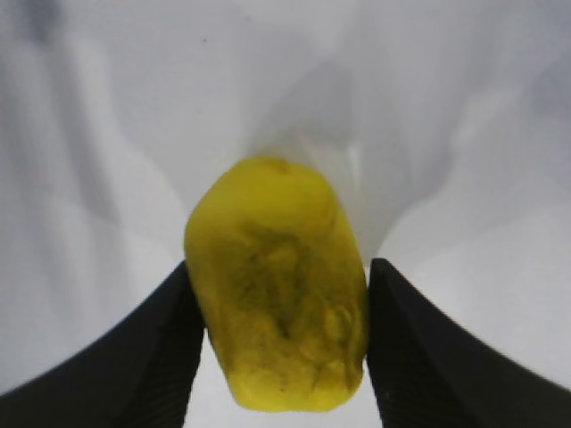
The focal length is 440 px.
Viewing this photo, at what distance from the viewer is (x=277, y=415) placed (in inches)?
6.97

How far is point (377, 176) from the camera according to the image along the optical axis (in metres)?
0.139

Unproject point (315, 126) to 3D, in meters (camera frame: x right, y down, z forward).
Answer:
(0.009, -0.023, 0.137)

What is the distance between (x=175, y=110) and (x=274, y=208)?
0.059 m

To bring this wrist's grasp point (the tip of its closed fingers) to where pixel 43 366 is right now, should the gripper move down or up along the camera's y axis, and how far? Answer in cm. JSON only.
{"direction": "down", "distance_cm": 4.7}

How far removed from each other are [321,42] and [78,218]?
107mm

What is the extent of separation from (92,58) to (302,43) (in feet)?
0.222

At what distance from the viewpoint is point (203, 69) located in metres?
0.137

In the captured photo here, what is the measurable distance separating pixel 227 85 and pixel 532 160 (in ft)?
0.310

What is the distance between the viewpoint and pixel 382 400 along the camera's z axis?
10.5 cm

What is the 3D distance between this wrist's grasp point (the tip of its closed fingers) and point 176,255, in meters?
0.056

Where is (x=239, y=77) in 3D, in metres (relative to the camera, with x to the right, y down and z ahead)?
(-0.015, -0.037, 0.136)

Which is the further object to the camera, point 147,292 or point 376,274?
point 147,292

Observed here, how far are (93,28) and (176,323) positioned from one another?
0.099m

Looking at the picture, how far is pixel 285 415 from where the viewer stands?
6.96 inches

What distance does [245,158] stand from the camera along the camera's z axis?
13.5 cm

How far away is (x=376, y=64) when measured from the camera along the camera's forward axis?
0.420 feet

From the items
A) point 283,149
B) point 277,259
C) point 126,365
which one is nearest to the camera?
point 126,365

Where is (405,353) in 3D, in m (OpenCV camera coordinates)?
(0.023, 0.031, 0.087)

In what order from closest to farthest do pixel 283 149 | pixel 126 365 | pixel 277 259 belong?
1. pixel 126 365
2. pixel 277 259
3. pixel 283 149

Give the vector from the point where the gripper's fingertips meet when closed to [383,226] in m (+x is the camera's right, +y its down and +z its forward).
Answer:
(0.033, -0.016, 0.023)

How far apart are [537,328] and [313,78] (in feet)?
0.365

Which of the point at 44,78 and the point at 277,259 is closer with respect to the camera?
the point at 277,259

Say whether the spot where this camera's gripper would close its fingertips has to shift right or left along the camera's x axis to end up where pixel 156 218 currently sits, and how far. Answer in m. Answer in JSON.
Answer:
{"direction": "left", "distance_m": 0.046}

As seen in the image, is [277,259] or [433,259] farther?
[433,259]

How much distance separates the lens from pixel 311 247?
105 mm

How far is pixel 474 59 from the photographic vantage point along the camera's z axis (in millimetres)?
124
